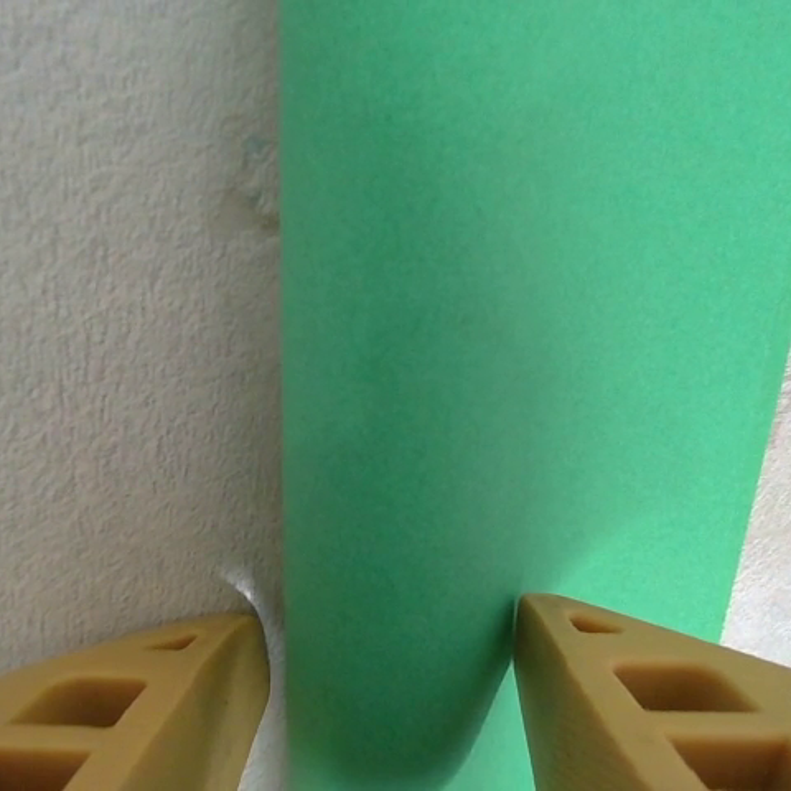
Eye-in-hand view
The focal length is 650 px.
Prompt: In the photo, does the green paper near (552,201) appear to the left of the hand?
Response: Nope

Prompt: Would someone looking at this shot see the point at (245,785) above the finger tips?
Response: Nope

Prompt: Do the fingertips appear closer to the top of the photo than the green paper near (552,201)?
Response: Nope

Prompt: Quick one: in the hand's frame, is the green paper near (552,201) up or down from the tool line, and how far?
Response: Up 5.9 cm

